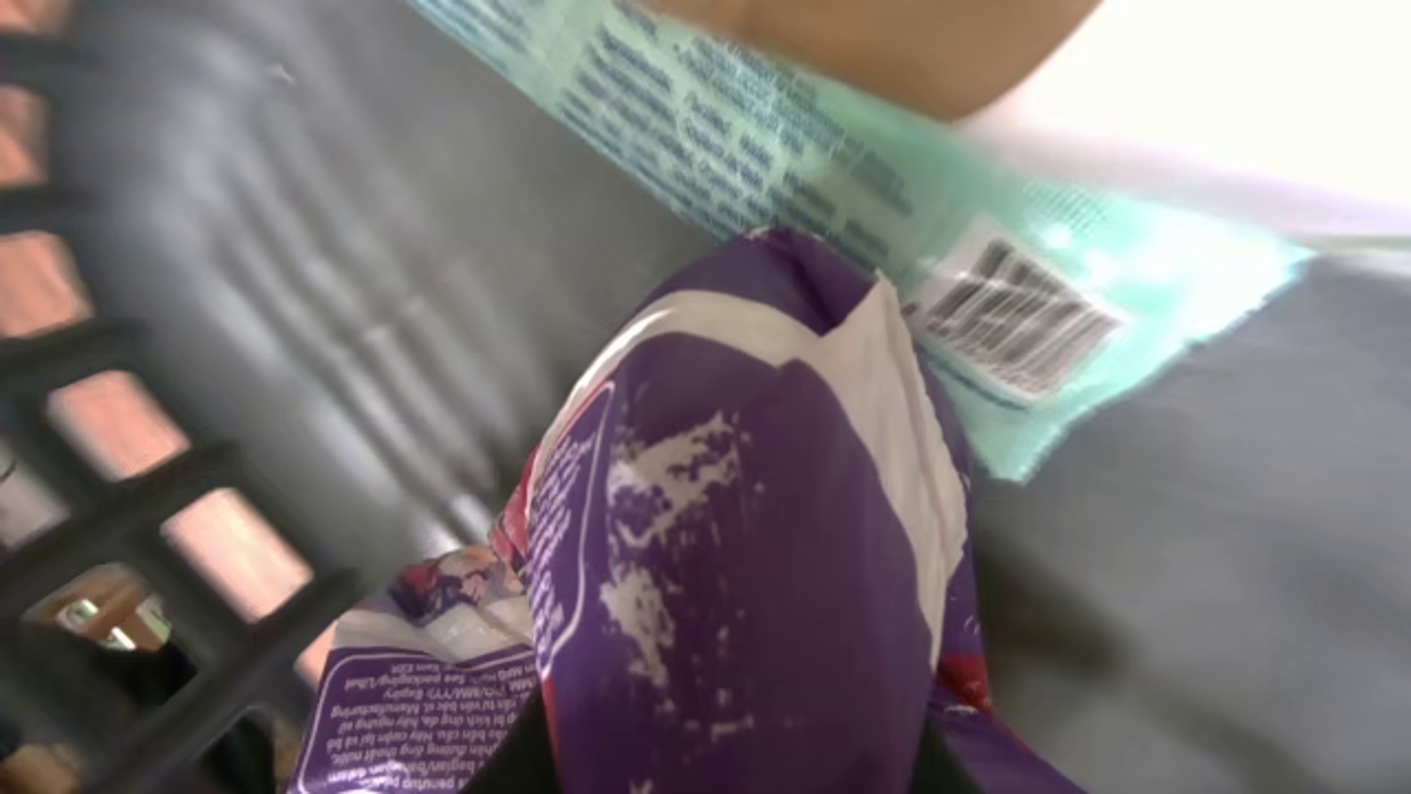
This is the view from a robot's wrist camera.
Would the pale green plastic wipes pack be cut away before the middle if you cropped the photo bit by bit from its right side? Yes.
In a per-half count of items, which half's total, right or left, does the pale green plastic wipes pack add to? Right.
